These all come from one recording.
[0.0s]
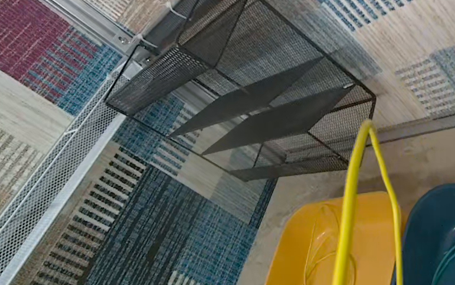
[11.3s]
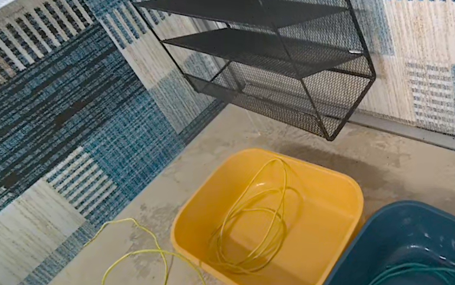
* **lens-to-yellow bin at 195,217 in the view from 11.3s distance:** 0.587 m.
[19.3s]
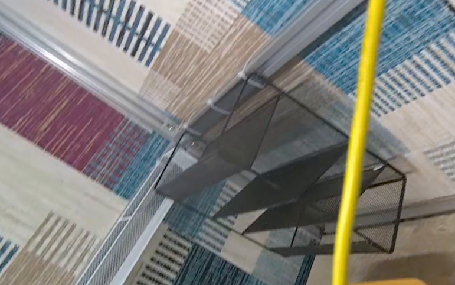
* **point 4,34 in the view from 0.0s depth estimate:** 0.790 m.
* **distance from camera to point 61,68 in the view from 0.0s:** 0.824 m.
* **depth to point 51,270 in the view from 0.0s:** 0.779 m.
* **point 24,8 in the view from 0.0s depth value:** 0.808 m.
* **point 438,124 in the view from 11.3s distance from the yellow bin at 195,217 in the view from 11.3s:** 0.368 m.
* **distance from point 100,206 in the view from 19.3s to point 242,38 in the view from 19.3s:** 0.455 m.
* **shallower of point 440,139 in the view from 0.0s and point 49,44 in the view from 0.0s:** Point 440,139 in the view from 0.0s.
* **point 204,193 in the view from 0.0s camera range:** 0.912 m.
